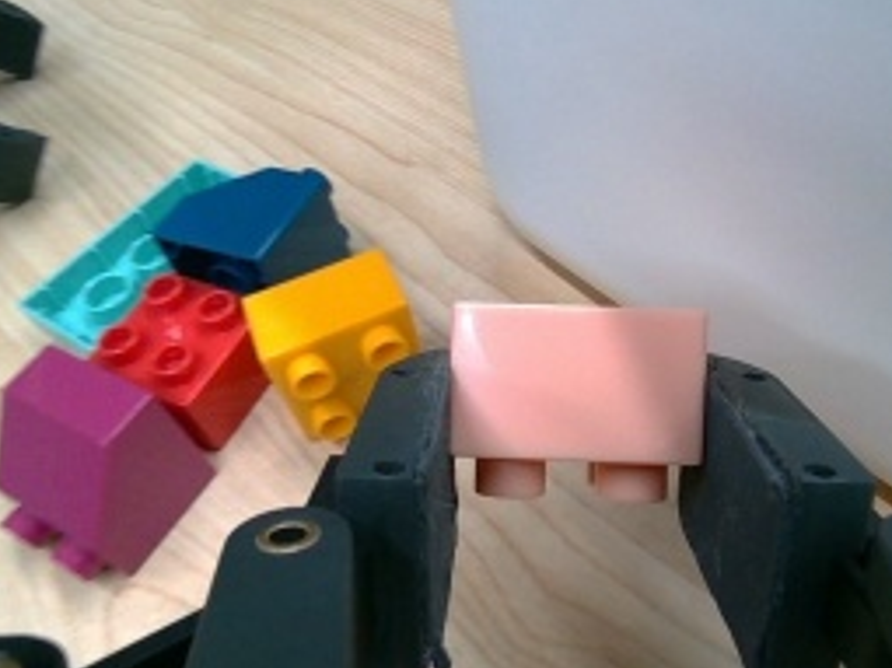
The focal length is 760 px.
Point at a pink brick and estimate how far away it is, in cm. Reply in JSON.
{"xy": [575, 386], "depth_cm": 9.6}
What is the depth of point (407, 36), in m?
0.272
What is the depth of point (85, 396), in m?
0.148
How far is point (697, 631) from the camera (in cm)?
14.2
